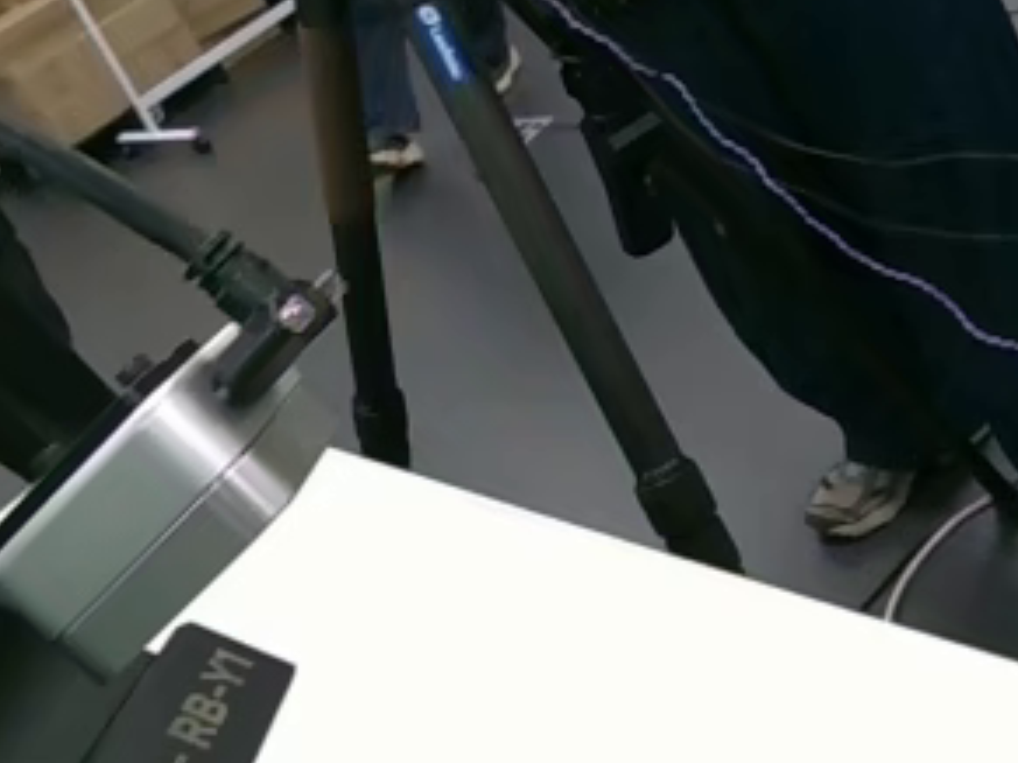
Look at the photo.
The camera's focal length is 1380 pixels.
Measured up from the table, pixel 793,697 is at 0 mm.
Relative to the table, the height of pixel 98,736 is 312 mm.
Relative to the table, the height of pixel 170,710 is 303 mm.
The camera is 445 mm above the table.
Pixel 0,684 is 329 mm above the table.
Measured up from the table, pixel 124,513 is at 350 mm.
